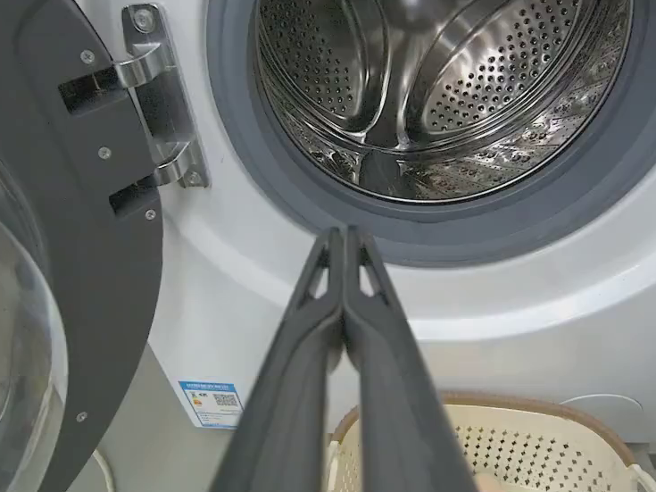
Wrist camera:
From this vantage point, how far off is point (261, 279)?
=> about 42.7 cm
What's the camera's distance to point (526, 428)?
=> about 47.4 cm
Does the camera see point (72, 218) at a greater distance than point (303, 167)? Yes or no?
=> no
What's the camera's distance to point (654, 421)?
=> about 49.1 cm
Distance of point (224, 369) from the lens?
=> about 51.4 cm
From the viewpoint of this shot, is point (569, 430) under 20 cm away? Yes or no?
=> no
